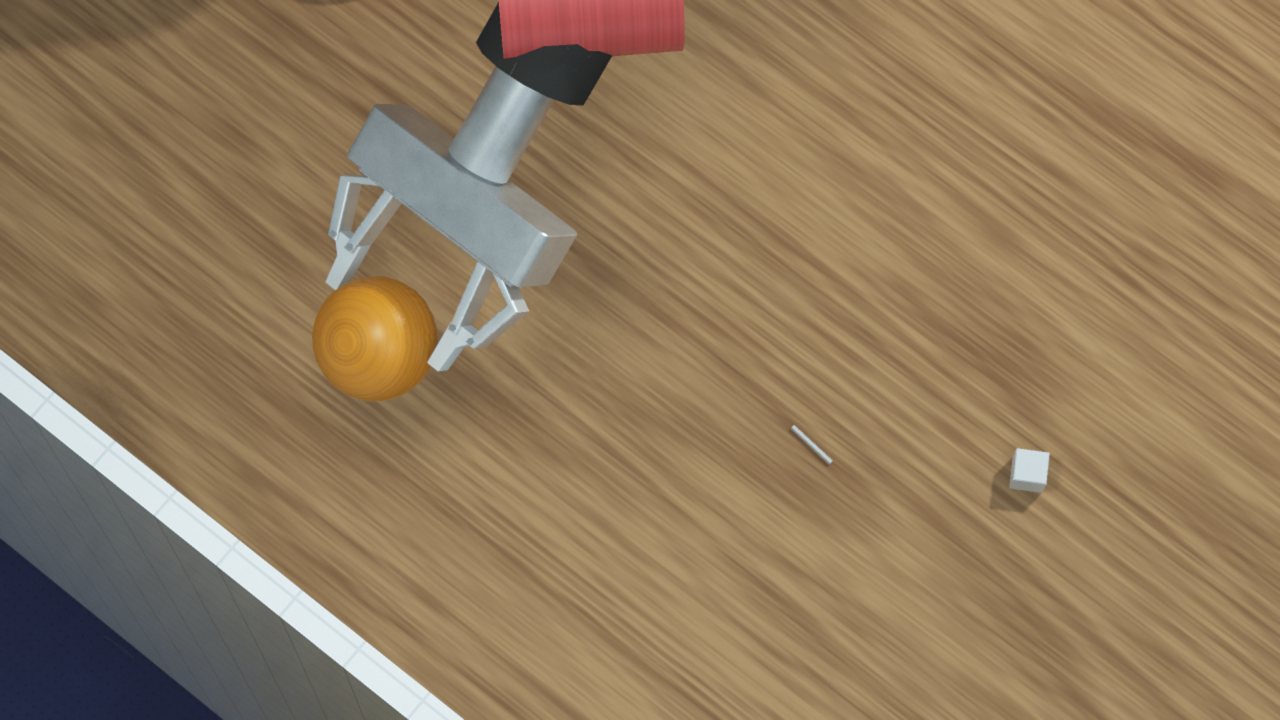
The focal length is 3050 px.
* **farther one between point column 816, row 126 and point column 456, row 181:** Point column 816, row 126
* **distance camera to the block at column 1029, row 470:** 2.11 meters
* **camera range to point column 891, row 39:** 2.24 meters
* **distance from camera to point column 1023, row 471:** 2.11 meters
